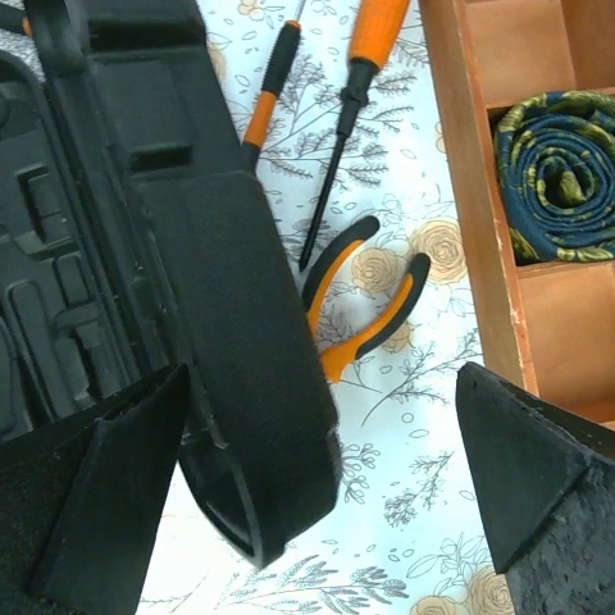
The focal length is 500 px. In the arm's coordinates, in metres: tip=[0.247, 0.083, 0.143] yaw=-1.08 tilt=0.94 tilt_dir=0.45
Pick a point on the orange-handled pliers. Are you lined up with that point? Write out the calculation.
Orange-handled pliers: pixel (342, 352)
Going straight down, the gripper lands at: (321, 375)
Gap right in the image: about 0.016 m
Gap up in the image: about 0.006 m
Image right, in the arm's axes = (cos(yaw), sin(yaw)) = (cos(-1.08), sin(-1.08)) = (0.471, -0.882)
Image up, in the arm's axes = (-sin(yaw), cos(yaw)) = (0.882, 0.471)
Move = gap right * image right + gap up * image up = 0.016 * (0.471, -0.882) + 0.006 * (0.882, 0.471) = (0.013, -0.011) m
Target = tip + move = (0.247, 0.083) + (0.013, -0.011) = (0.260, 0.072) m
Length of the move = sqrt(0.013^2 + (-0.011)^2) = 0.017 m
Lined up (within 0.02 m)? 0.017 < 0.02, so yes
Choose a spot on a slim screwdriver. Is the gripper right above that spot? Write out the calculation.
Slim screwdriver: pixel (379, 19)
Going straight down, the gripper lands at: (321, 375)
Gap right in the image: about 0.038 m
Gap up in the image: about 0.190 m
Image right, in the arm's axes = (cos(yaw), sin(yaw)) = (cos(-1.08), sin(-1.08)) = (0.471, -0.882)
Image up, in the arm's axes = (-sin(yaw), cos(yaw)) = (0.882, 0.471)
Move = gap right * image right + gap up * image up = 0.038 * (0.471, -0.882) + 0.190 * (0.882, 0.471) = (0.185, 0.056) m
Target = tip + move = (0.247, 0.083) + (0.185, 0.056) = (0.432, 0.139) m
Length of the move = sqrt(0.185^2 + 0.056^2) = 0.193 m
Lined up (within 0.02 m)? 0.193 >= 0.02, so no
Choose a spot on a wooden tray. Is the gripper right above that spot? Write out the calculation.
Wooden tray: pixel (591, 336)
Going straight down, the gripper lands at: (321, 375)
Gap right in the image: about 0.164 m
Gap up in the image: about 0.014 m
Image right, in the arm's axes = (cos(yaw), sin(yaw)) = (cos(-1.08), sin(-1.08)) = (0.471, -0.882)
Image up, in the arm's axes = (-sin(yaw), cos(yaw)) = (0.882, 0.471)
Move = gap right * image right + gap up * image up = 0.164 * (0.471, -0.882) + 0.014 * (0.882, 0.471) = (0.090, -0.138) m
Target = tip + move = (0.247, 0.083) + (0.090, -0.138) = (0.337, -0.055) m
Length of the move = sqrt(0.090^2 + (-0.138)^2) = 0.165 m
Lined up (within 0.02 m)? 0.165 >= 0.02, so no
